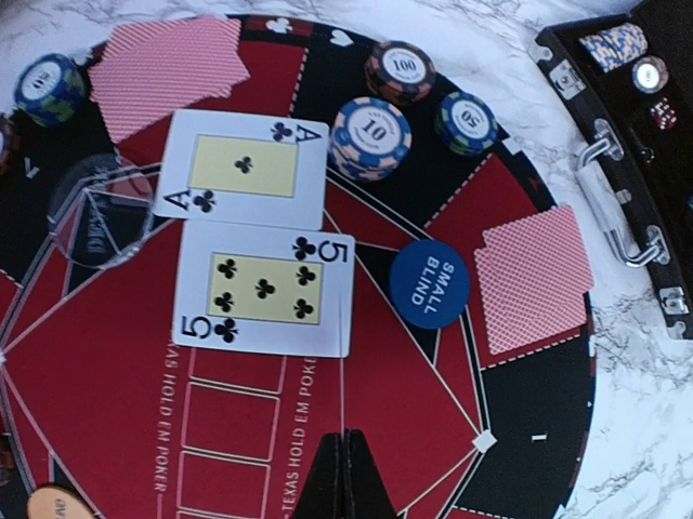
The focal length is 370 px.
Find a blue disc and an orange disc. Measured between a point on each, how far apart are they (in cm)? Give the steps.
Blue disc: pixel (429, 275), depth ≈ 19.7 cm
Orange disc: pixel (54, 502), depth ≈ 13.4 cm
Offset in the image plane ≈ 24.3 cm
Depth offset = 19.7 − 13.4 = 6.3 cm
Straight-line distance = √(offset in the image plane² + depth offset²) = √(24.3² + 6.3²) = 25.1 cm
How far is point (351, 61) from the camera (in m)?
0.214
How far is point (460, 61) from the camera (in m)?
0.236
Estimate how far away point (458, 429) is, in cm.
19.1
